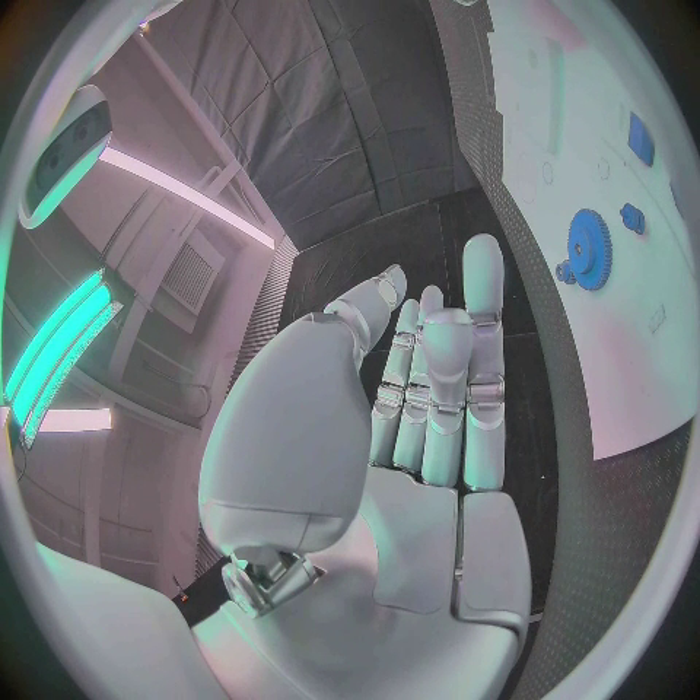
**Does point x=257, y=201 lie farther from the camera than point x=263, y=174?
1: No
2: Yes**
2

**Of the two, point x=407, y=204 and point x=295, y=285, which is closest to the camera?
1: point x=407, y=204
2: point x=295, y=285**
1

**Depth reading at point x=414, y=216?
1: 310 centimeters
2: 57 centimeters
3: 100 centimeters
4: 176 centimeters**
3

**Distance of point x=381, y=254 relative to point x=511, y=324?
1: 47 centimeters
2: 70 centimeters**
2

